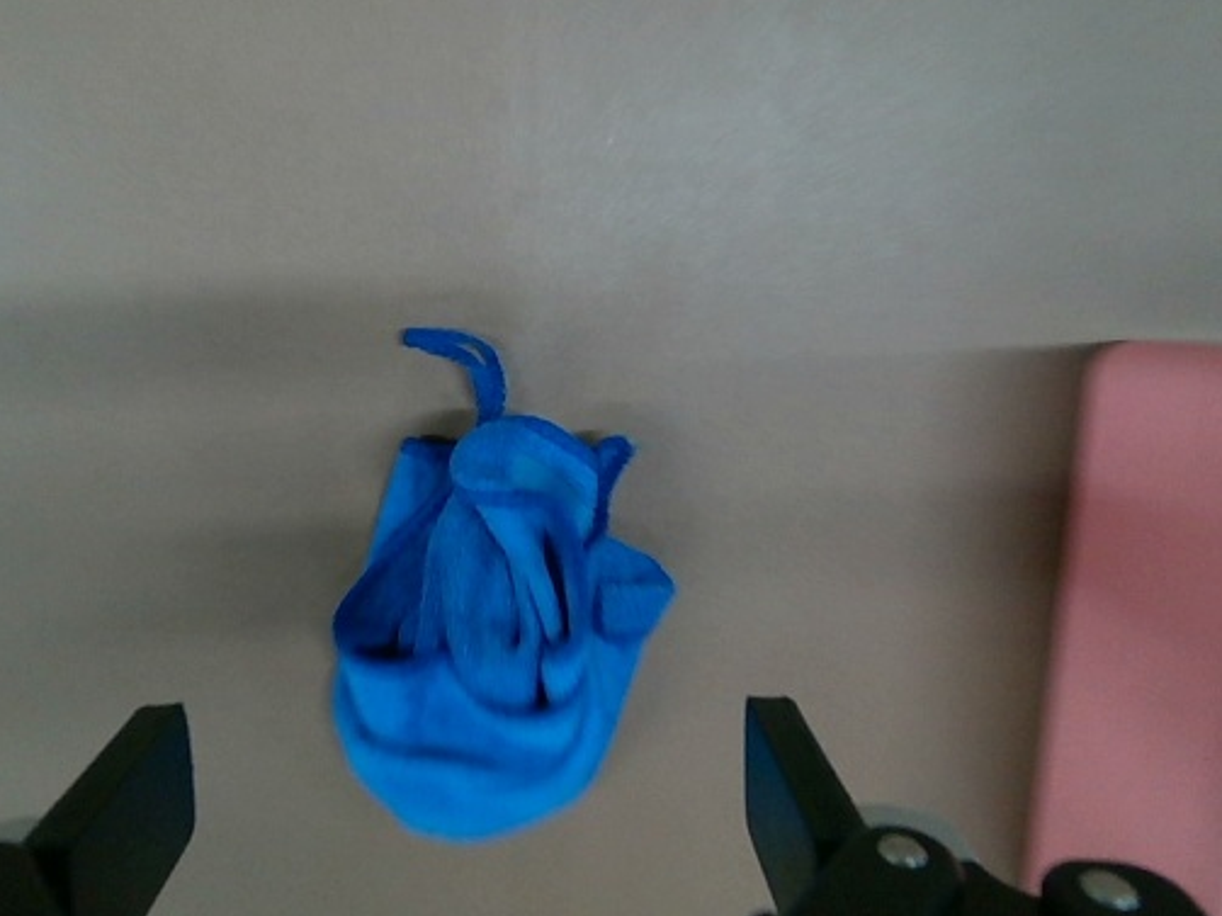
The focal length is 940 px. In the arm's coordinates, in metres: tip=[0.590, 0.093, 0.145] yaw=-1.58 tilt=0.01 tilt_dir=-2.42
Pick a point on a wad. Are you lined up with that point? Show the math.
Wad: pixel (487, 642)
Going straight down, the gripper lands at: (484, 548)
Error right in the image: about 0.000 m
Error up in the image: about -0.028 m
Image right, in the arm's axes = (cos(yaw), sin(yaw)) = (cos(-1.58), sin(-1.58)) = (-0.009, -1.000)
Image up, in the arm's axes = (-sin(yaw), cos(yaw)) = (1.000, -0.009)
Move = error right * image right + error up * image up = 0.000 * (-0.009, -1.000) + (-0.028) * (1.000, -0.009) = (-0.028, 0.000) m
Goal = tip + move = (0.590, 0.093) + (-0.028, 0.000) = (0.562, 0.093) m
Length of the move = sqrt((-0.028)^2 + 0.000^2) = 0.028 m
Lined up (within 0.02 m)? 0.028 >= 0.02, so no
